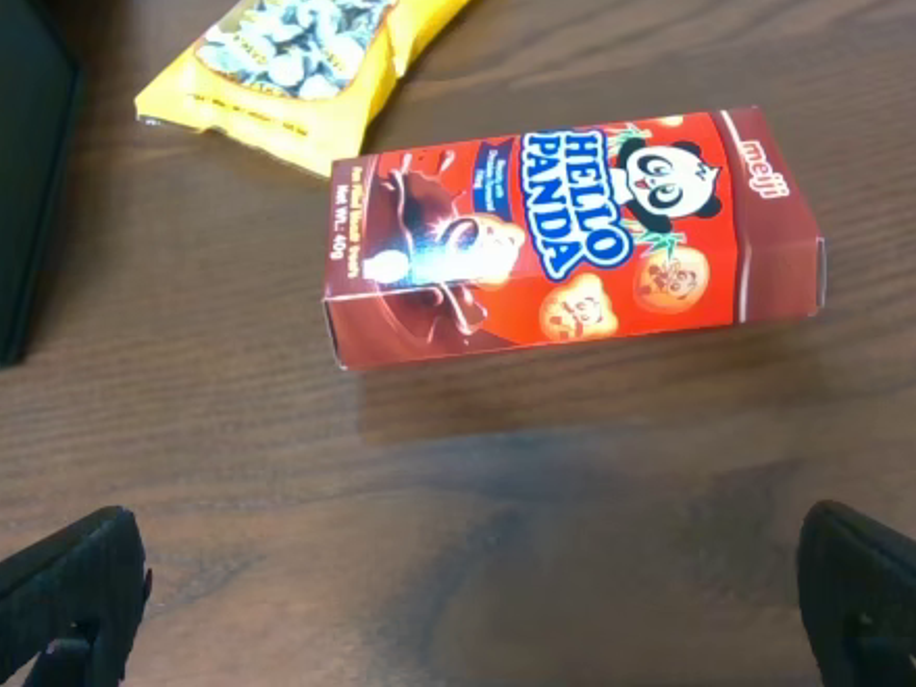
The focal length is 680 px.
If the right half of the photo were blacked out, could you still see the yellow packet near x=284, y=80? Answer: yes
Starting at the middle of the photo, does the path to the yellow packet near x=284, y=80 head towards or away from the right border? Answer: away from
